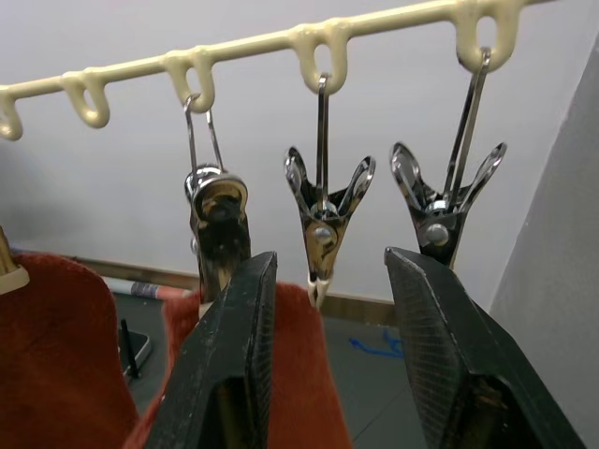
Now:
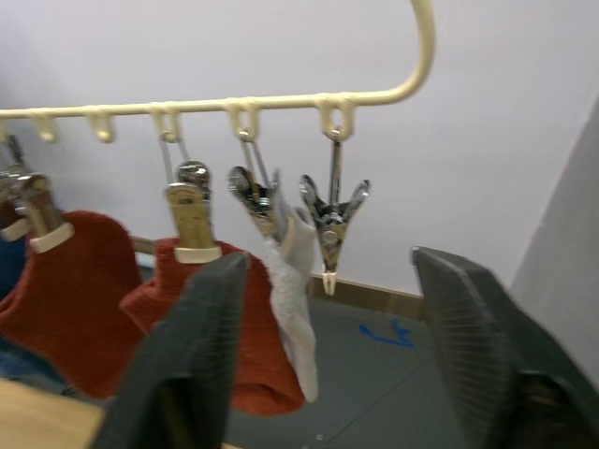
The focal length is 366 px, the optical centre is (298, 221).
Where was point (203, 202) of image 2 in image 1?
moved
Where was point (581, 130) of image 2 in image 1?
[559, 129]
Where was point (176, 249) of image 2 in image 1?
moved
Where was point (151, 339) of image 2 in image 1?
on the gripper
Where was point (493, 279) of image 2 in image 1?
on the gripper
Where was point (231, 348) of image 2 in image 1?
on the gripper
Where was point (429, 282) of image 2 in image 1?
on the gripper
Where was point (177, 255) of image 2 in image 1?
moved
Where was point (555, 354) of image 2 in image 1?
on the gripper
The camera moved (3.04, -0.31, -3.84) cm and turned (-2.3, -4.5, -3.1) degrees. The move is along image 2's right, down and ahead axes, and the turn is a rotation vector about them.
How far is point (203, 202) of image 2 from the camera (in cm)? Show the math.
In image 1: it moved, so can't triangulate
Depth ≈ 19.5 cm
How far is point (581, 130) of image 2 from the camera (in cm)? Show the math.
In image 1: (559, 129)
Lens distortion: too large to triangulate
Depth ≈ 72.8 cm
